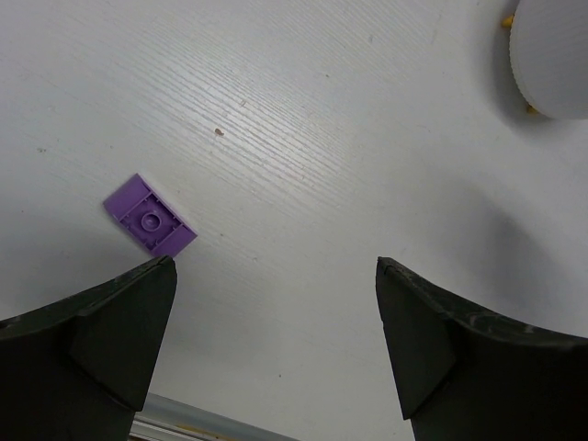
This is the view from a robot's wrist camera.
The forward offset of the purple brick from the gripper's fingertips along the gripper's pointing direction is 82 mm.
The arm's lateral step to align the jaws with the purple brick is 98 mm to the left.
